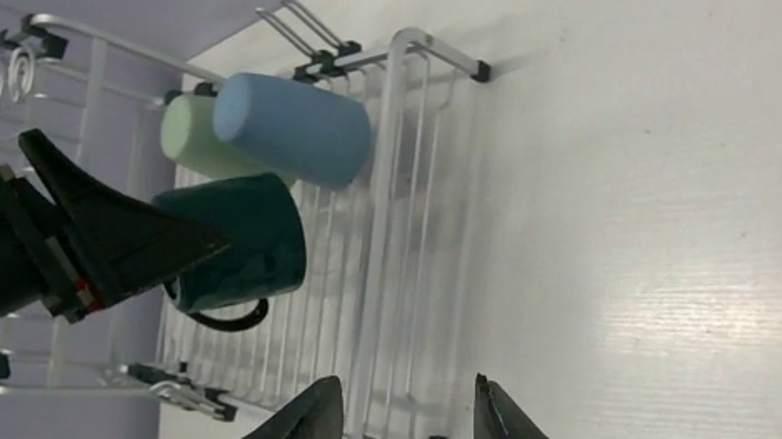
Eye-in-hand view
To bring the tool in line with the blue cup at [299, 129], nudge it left.
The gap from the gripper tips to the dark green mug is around 0.31 m.
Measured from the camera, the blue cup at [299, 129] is 0.49 m away.
